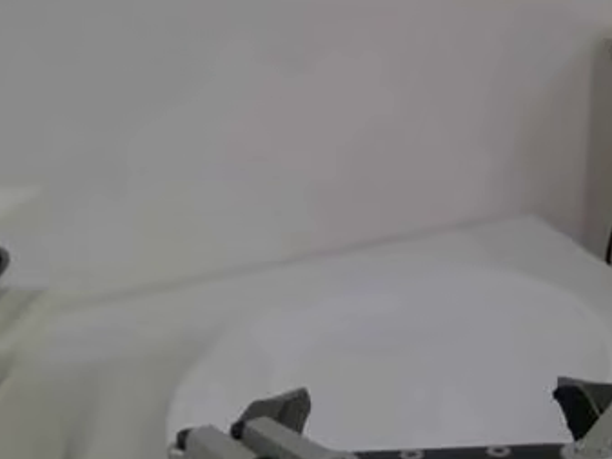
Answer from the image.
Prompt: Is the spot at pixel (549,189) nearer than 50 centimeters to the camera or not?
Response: no

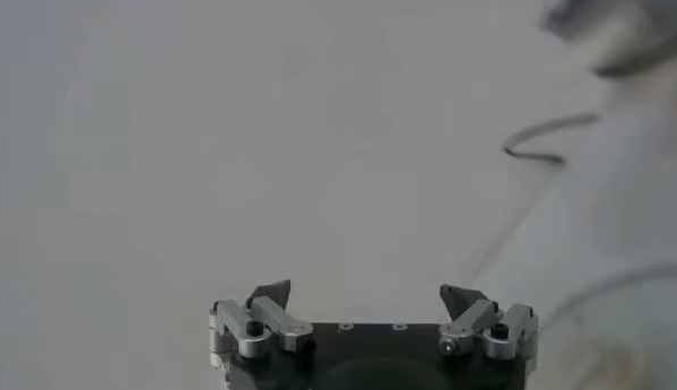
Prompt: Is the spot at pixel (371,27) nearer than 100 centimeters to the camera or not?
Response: yes

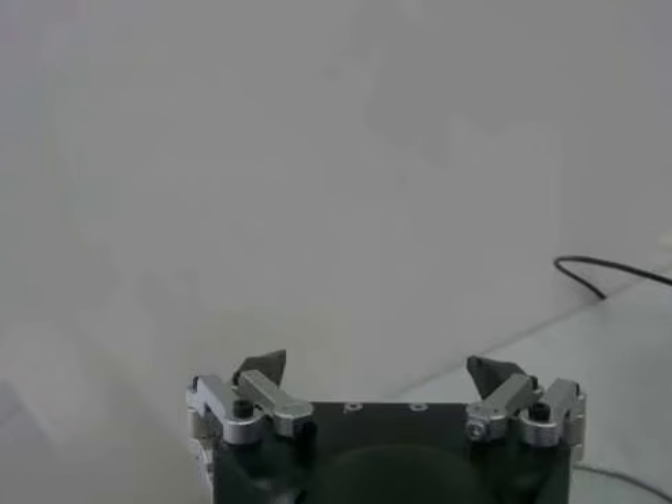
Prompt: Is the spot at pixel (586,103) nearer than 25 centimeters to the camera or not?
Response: no

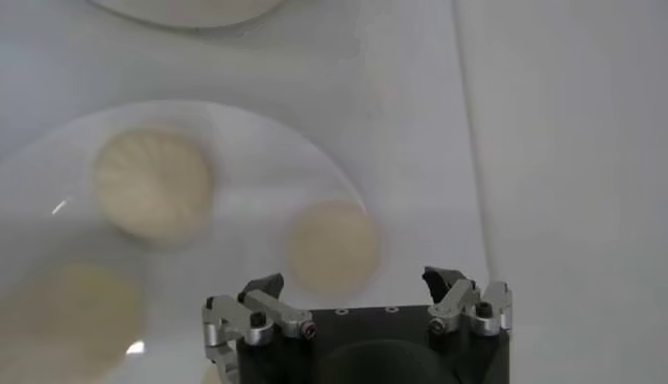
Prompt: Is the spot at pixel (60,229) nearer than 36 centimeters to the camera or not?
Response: yes

